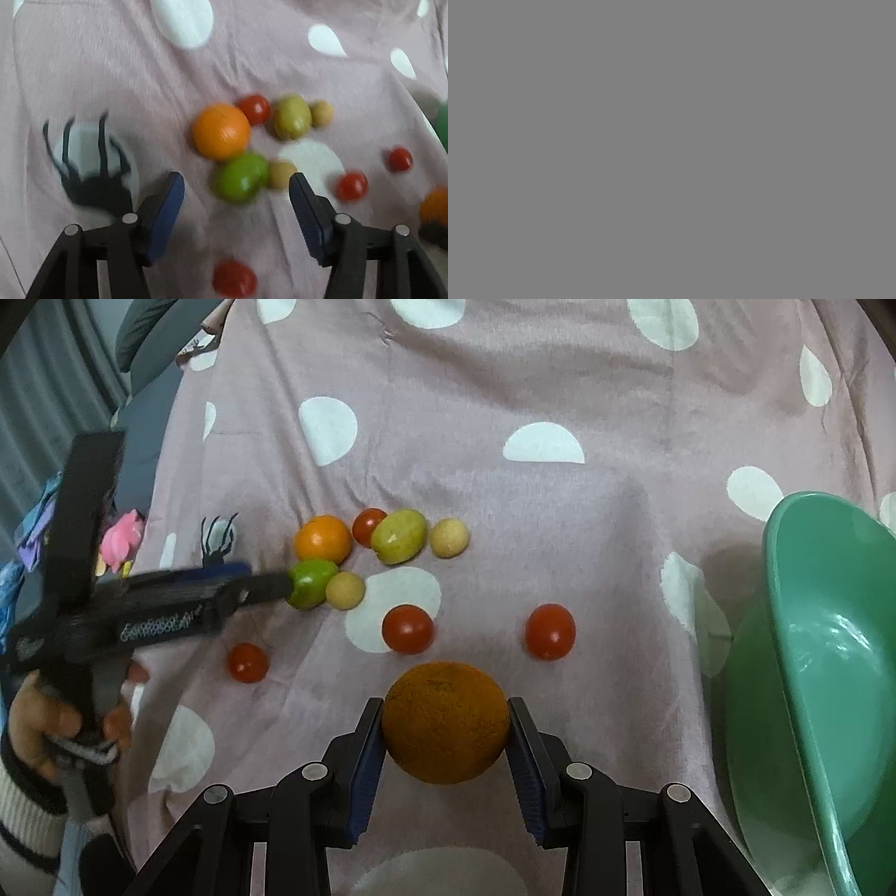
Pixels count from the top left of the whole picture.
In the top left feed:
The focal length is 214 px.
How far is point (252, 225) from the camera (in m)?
0.148
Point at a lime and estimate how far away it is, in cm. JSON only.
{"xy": [241, 177], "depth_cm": 13.9}
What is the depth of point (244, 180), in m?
0.139
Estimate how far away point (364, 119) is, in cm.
21.4
